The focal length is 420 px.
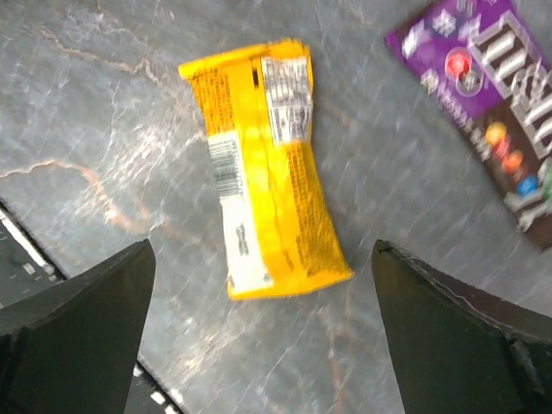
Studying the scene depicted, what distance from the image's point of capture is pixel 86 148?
22.6 cm

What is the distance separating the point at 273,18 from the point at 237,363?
0.186m

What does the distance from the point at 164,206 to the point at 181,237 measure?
0.064ft

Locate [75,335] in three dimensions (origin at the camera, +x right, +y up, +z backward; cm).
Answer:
(-4.2, -2.7, -8.7)

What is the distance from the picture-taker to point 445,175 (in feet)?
0.720

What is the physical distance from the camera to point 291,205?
7.80 inches

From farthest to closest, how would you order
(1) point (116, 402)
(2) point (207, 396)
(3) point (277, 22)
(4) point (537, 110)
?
(2) point (207, 396), (3) point (277, 22), (4) point (537, 110), (1) point (116, 402)

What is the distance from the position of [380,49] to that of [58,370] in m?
0.199

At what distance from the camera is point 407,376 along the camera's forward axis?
0.373 feet

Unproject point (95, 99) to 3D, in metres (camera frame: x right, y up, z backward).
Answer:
(-0.097, 0.058, -0.223)

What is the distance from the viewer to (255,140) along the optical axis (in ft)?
0.647

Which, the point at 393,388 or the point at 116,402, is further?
the point at 393,388

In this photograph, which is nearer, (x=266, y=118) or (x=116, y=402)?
(x=116, y=402)

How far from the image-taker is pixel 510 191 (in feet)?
0.663

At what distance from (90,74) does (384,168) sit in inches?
6.45

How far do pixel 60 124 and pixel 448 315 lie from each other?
0.216 metres

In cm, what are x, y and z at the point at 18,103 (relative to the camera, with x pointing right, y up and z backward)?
(-14.1, 5.6, -22.5)

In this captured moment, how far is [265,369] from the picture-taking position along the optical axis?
234mm

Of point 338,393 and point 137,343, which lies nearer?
point 137,343

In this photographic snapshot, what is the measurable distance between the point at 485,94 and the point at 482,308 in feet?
0.467

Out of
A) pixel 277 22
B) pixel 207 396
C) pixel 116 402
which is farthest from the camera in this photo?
pixel 207 396

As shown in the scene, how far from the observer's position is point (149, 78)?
0.723ft

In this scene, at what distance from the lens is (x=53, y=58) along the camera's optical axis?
22.1 cm
